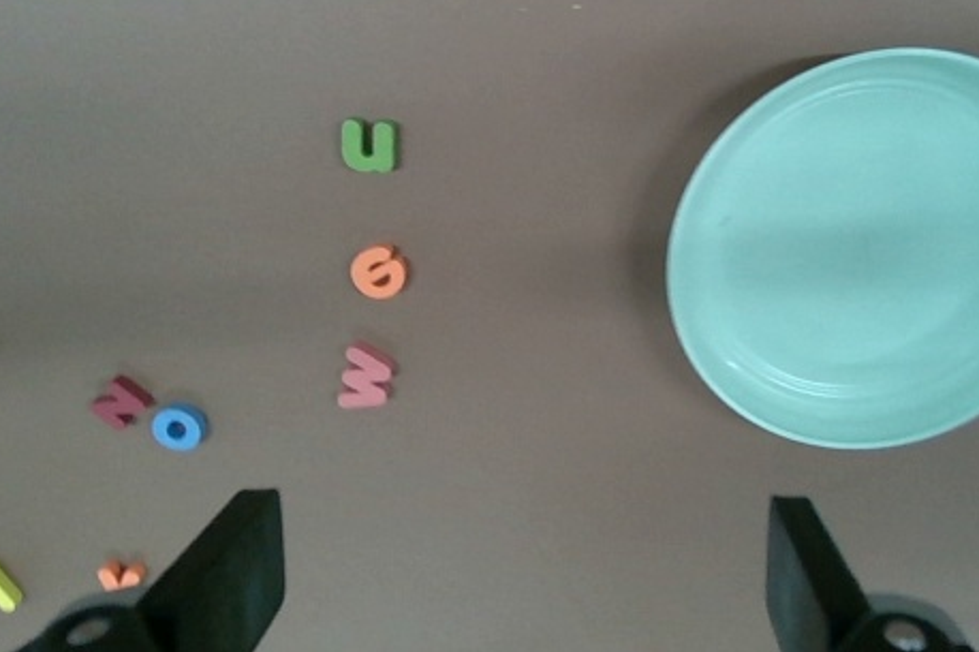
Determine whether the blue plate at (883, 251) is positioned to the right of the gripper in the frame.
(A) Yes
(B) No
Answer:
(A)
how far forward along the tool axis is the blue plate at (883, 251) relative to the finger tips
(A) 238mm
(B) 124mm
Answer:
(A)
